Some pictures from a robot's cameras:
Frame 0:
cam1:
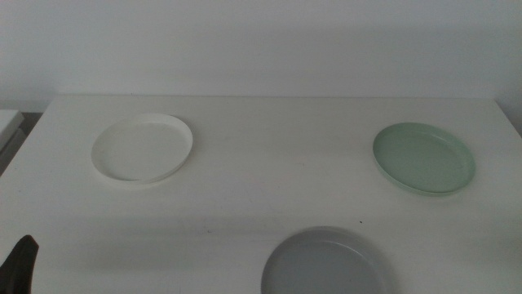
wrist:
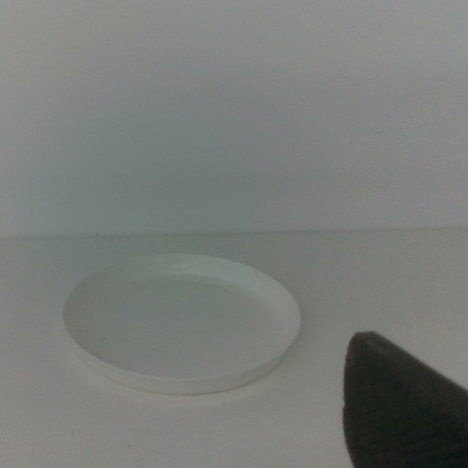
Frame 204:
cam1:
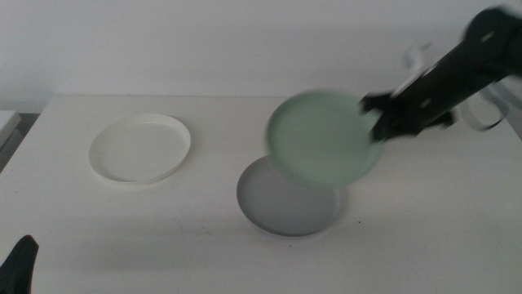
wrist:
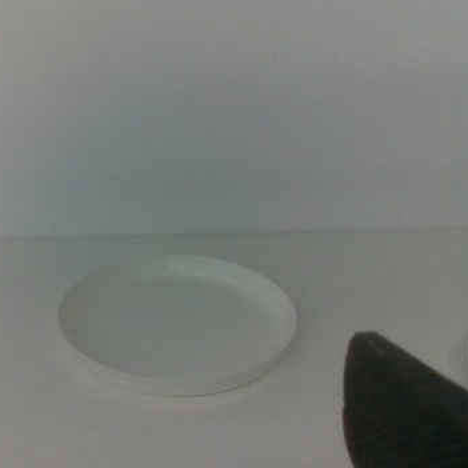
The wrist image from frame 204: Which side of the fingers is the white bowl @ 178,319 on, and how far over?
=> It's 2.5 cm to the right.
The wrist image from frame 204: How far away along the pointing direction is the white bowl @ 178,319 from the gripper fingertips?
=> 32.2 cm.
